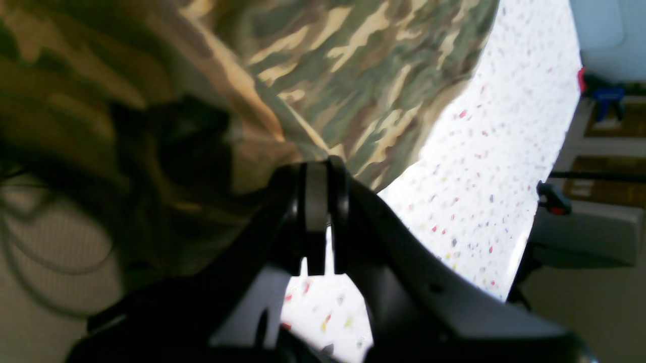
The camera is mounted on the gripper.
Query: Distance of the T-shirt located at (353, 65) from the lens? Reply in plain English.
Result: From the viewpoint of this photo, the T-shirt located at (353, 65) is 24.6 cm away.
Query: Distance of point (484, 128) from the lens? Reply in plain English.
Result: From the viewpoint of this photo, point (484, 128) is 41.3 cm away.
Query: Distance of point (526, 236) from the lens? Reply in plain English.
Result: From the viewpoint of this photo, point (526, 236) is 52.2 cm away.
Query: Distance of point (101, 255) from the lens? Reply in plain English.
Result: From the viewpoint of this photo, point (101, 255) is 14.6 cm away.
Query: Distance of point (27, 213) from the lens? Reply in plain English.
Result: From the viewpoint of this photo, point (27, 213) is 12.7 cm away.
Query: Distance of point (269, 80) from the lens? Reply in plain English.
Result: From the viewpoint of this photo, point (269, 80) is 20.1 cm away.
